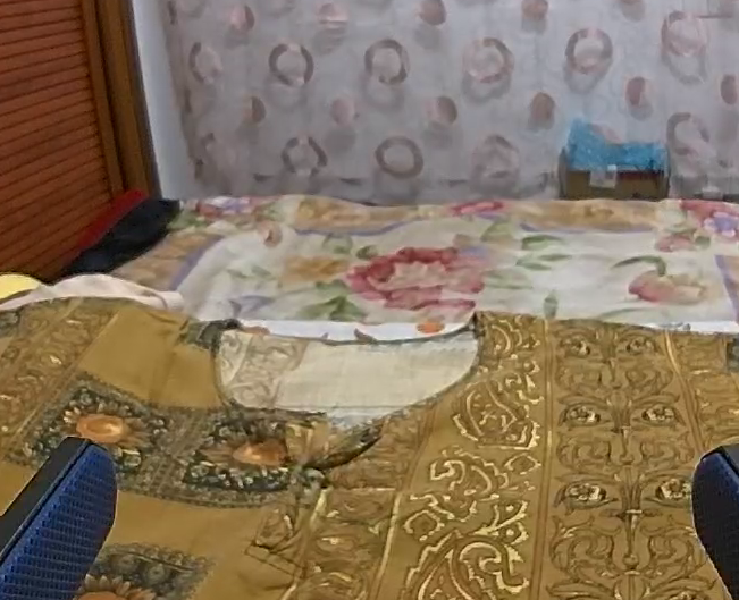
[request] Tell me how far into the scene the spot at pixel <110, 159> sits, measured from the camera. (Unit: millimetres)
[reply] 1430 mm, roughly.
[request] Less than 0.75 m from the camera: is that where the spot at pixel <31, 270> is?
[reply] no
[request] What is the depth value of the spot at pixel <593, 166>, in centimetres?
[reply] Roughly 197.3 cm.
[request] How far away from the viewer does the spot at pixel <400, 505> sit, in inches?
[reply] 12.7 in.
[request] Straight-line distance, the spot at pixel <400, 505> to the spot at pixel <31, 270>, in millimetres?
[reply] I get 1097 mm.
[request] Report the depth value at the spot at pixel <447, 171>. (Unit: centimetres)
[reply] About 223.8 cm from the camera.
